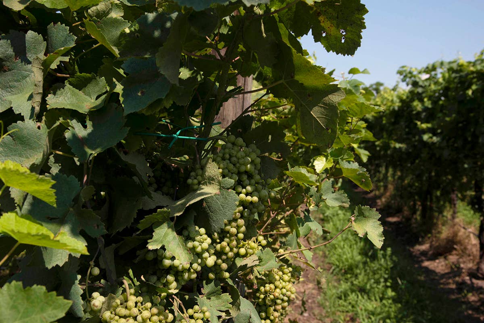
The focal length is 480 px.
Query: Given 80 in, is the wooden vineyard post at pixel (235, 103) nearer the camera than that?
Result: Yes
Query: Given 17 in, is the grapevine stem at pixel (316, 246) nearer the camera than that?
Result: No
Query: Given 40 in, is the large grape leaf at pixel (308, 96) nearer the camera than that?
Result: Yes
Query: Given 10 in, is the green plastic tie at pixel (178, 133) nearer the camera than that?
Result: No
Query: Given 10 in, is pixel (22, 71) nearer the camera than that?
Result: No
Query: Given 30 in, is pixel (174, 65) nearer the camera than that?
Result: Yes
